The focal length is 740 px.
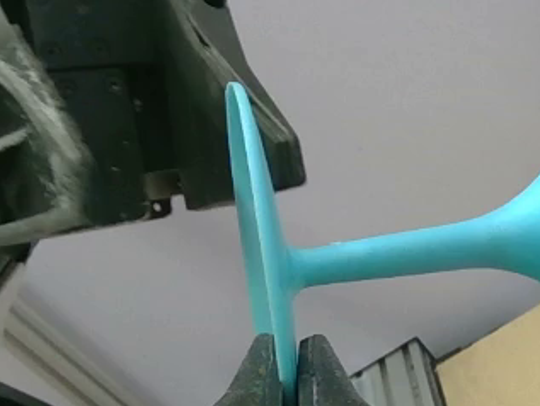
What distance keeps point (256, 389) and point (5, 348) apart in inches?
27.30

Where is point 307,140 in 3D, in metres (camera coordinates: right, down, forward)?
(0.035, -0.055, 0.675)

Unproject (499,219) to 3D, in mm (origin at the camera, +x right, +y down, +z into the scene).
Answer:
(47, 3, 148)

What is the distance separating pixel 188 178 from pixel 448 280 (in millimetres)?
551

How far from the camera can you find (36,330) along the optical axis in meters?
0.747

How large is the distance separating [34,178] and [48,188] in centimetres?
1.2

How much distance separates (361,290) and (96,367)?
0.298 metres

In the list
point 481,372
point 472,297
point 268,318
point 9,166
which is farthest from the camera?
point 472,297

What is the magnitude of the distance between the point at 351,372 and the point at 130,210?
0.609m

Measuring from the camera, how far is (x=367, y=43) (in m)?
0.635

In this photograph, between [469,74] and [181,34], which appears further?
[469,74]

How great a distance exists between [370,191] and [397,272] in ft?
1.821

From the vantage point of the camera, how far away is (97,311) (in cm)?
76.2

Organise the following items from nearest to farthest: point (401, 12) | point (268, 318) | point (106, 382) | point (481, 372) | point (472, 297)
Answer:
point (268, 318) < point (401, 12) < point (481, 372) < point (472, 297) < point (106, 382)

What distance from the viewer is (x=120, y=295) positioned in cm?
75.4

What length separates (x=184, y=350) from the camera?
2.575 feet

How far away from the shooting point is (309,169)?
68.8 cm

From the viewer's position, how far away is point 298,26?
0.628 m

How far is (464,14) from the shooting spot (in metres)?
0.623

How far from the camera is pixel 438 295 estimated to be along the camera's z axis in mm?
750

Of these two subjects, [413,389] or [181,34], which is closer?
[181,34]

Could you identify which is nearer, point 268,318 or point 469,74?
point 268,318

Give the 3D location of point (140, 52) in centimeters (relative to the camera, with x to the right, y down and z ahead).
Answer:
(-4.1, -4.8, 24.5)
